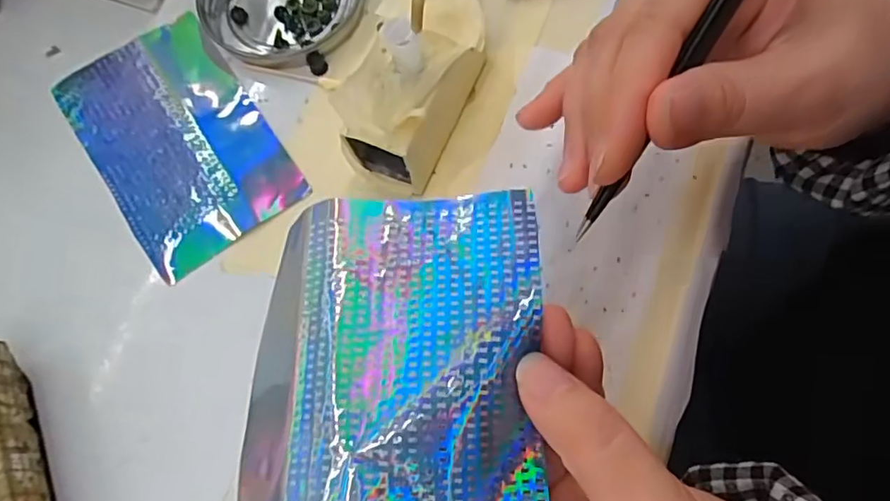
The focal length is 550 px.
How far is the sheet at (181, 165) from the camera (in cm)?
25.5
